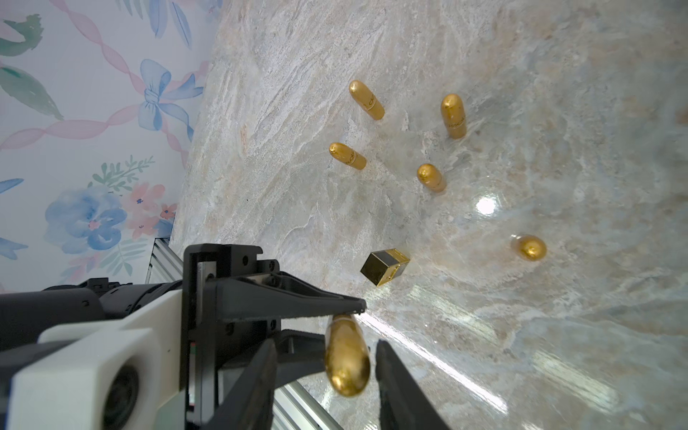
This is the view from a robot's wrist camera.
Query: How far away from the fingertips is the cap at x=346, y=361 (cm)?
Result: 0.7
